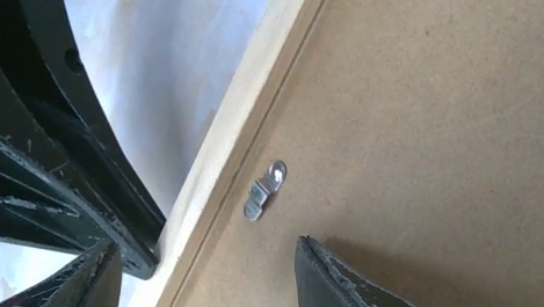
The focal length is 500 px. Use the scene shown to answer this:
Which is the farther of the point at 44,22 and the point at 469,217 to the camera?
the point at 44,22

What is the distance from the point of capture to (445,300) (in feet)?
0.416

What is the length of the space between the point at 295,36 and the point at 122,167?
0.078m

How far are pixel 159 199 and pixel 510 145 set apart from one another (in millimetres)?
148

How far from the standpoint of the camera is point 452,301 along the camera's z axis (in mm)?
126

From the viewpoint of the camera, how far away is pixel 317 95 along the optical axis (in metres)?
0.159

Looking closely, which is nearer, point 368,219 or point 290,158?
point 368,219

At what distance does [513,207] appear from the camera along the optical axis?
0.392ft

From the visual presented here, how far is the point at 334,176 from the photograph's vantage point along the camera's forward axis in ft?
0.499

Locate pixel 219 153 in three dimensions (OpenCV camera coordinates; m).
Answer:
(-0.018, 0.000, 0.171)

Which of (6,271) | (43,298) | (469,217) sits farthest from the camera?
(6,271)

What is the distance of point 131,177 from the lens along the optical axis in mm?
184

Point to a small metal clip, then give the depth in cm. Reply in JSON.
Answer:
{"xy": [265, 189], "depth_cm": 16.9}

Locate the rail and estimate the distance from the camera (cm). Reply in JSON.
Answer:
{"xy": [252, 95], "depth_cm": 16.5}

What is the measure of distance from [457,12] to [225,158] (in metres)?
0.081

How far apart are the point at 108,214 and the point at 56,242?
3.1 centimetres

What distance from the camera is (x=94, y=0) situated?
0.912ft

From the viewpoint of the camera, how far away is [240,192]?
6.98 inches

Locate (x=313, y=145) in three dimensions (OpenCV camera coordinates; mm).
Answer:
(12, -2, 158)

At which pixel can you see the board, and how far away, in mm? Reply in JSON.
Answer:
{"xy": [519, 130], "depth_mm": 122}
